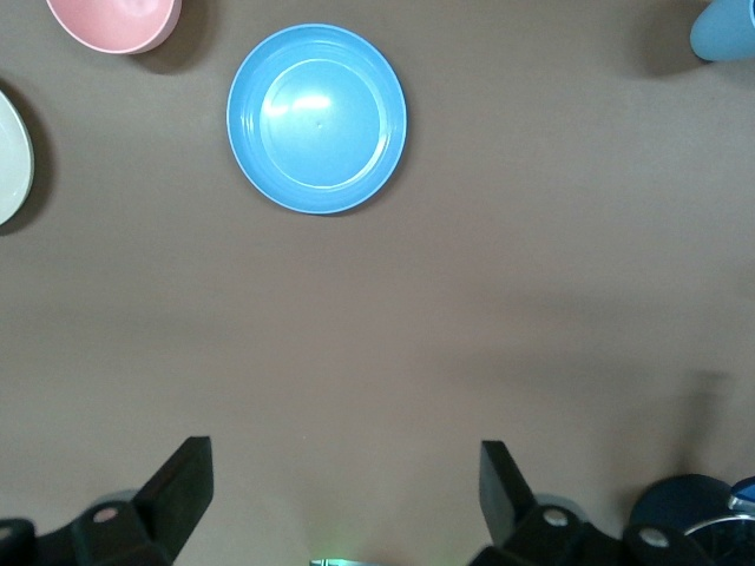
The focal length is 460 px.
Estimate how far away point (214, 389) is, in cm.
60.7
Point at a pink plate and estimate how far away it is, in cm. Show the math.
Position in the image: (111, 26)
Endpoints: (63, 27), (174, 27)
Size in pixels = 174 - 63 = 111 px
Physical size ≈ 11.3 cm
Distance = focal length * physical size / size in pixels = 460 * 11.3 / 111 = 46.8 cm
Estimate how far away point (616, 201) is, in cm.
52.7
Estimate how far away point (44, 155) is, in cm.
54.5
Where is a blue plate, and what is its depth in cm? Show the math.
Position in the image: (315, 99)
Endpoints: (316, 25), (316, 212)
Size in pixels = 212 - 25 = 187 px
Physical size ≈ 19.9 cm
Distance = focal length * physical size / size in pixels = 460 * 19.9 / 187 = 49.0 cm
